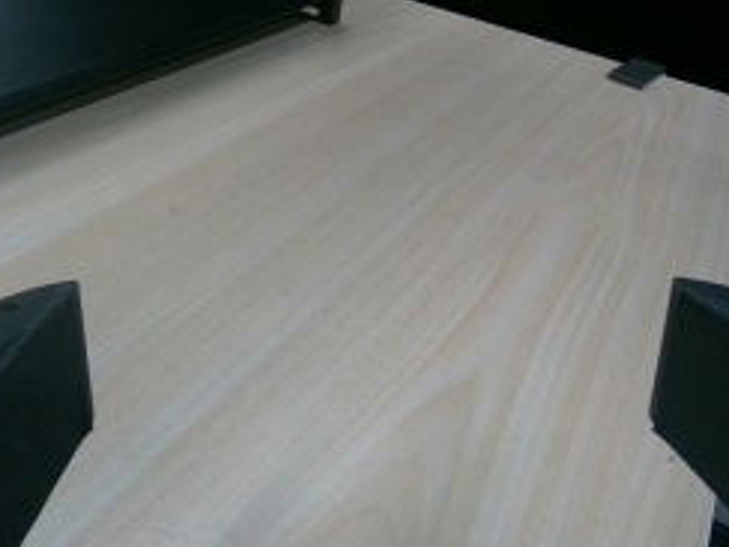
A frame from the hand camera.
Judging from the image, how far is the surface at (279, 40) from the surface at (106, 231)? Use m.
I get 0.214 metres.

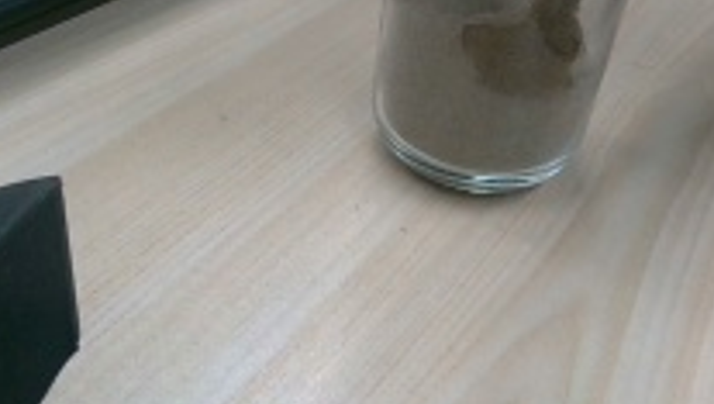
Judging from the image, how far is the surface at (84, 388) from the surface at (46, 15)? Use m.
I get 0.160 metres.

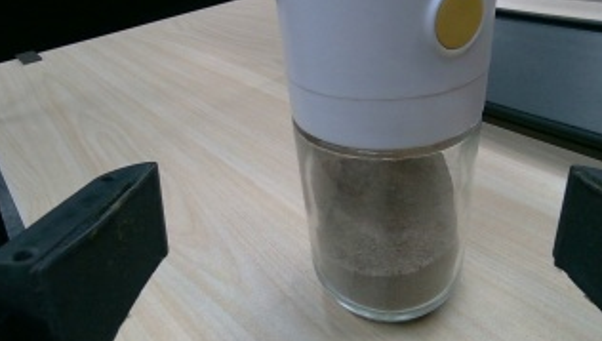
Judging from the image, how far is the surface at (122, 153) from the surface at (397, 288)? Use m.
I get 0.209 metres.

